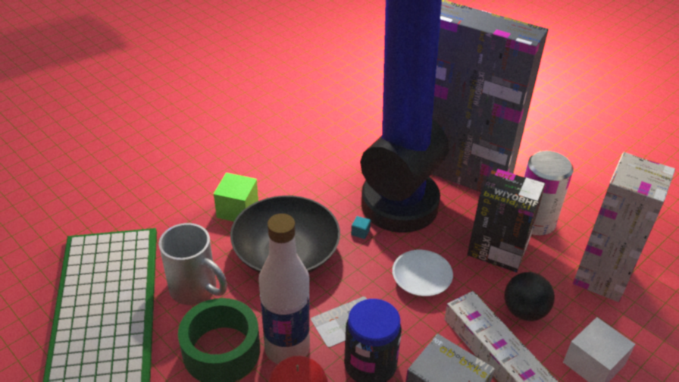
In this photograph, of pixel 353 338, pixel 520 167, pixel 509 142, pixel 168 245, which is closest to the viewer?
pixel 353 338

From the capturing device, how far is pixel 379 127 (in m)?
1.309

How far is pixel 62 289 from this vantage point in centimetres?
100.3

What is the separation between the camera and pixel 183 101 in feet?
4.444

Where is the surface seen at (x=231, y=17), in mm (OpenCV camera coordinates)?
(-237, -380, 1588)

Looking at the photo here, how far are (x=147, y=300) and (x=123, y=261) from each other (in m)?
0.083

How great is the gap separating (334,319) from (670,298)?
0.481 m

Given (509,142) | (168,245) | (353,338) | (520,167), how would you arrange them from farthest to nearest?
(520,167)
(509,142)
(168,245)
(353,338)

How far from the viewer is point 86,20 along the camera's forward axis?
156.6 cm

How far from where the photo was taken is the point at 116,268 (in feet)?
3.373

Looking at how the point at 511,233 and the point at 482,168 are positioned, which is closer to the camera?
the point at 511,233

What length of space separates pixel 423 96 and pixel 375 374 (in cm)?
37.2

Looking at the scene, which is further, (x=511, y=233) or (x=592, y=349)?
(x=511, y=233)

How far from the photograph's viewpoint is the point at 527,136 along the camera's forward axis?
1.298 meters

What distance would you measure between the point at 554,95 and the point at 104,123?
845 millimetres

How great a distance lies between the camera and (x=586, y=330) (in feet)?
3.050

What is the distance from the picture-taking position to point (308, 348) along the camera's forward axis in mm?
943

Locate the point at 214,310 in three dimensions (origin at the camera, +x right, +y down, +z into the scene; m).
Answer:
(-0.164, 0.157, 0.949)

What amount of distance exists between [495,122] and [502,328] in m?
0.319

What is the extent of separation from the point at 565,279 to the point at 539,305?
0.122 metres

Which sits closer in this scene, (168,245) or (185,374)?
(185,374)

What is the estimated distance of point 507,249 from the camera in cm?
103.9

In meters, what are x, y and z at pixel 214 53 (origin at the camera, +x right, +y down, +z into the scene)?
(-0.257, -0.282, 1.480)
